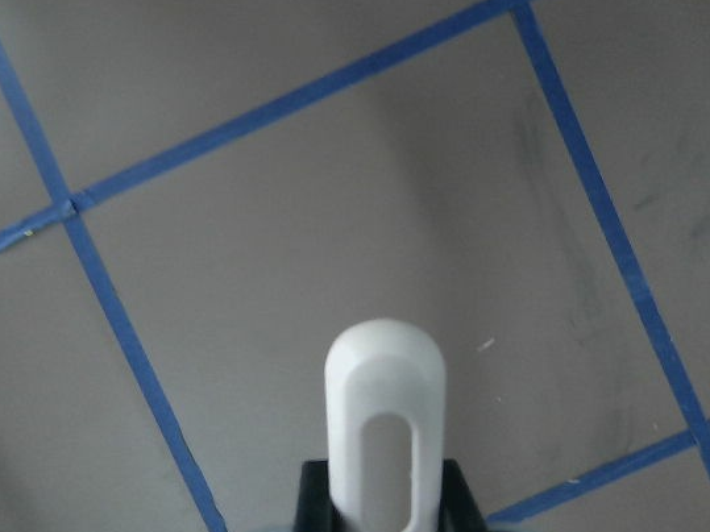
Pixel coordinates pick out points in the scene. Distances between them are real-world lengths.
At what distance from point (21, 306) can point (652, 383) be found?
0.322 metres

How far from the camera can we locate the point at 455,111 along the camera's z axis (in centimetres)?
30.2

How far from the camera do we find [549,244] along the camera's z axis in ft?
1.003

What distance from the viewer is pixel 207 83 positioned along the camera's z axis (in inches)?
11.82

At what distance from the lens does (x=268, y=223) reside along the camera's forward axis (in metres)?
0.304

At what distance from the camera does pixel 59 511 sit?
31.1 cm

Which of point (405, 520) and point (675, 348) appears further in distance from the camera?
point (675, 348)

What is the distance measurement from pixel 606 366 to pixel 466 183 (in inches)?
4.55

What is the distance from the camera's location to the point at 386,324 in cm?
13.7

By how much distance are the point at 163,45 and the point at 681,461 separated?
332 millimetres

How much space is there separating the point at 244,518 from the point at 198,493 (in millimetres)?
27

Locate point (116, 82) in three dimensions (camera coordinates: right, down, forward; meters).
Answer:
(-0.118, -0.091, 0.300)

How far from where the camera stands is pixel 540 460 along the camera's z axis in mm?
312

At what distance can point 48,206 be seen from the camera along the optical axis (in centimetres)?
30.3

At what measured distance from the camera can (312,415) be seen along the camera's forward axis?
30.9 centimetres

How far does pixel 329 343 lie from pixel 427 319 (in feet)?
0.165

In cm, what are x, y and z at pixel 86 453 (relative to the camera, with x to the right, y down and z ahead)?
(-13.9, 9.7, 30.9)

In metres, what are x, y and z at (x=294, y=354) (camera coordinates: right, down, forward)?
(-0.031, 0.045, 0.308)

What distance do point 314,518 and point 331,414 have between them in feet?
0.071

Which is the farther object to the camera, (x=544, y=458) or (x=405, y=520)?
(x=544, y=458)
